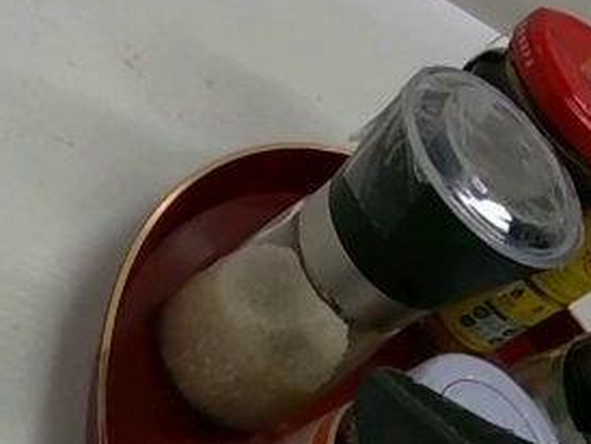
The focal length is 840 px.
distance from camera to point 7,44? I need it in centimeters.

Its depth is about 33.4 cm.

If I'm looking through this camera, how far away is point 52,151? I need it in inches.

Roughly 12.5 in from the viewpoint.

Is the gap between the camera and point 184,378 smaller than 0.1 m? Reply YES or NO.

NO

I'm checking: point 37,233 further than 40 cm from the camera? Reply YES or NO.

NO

